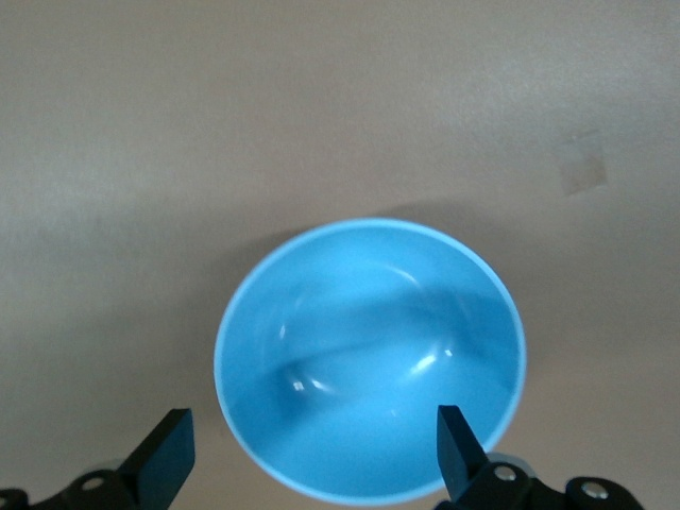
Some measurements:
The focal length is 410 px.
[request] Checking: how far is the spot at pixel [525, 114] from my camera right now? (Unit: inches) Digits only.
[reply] 8.2
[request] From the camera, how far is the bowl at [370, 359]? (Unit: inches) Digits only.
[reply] 8.8
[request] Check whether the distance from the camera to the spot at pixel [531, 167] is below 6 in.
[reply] No.
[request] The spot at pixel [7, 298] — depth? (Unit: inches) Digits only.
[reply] 8.7
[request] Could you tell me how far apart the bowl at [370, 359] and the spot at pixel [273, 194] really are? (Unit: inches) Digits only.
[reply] 4.0
